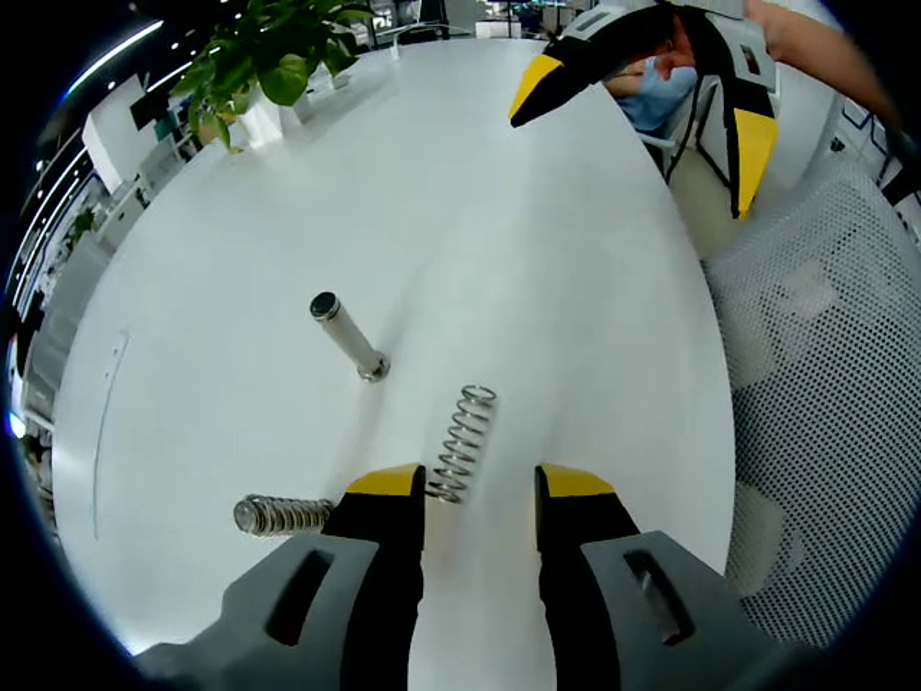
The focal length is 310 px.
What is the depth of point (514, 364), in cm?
14.4
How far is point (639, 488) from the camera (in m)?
0.11
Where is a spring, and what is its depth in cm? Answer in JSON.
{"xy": [465, 439], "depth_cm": 12.8}
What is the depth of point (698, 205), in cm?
140.2
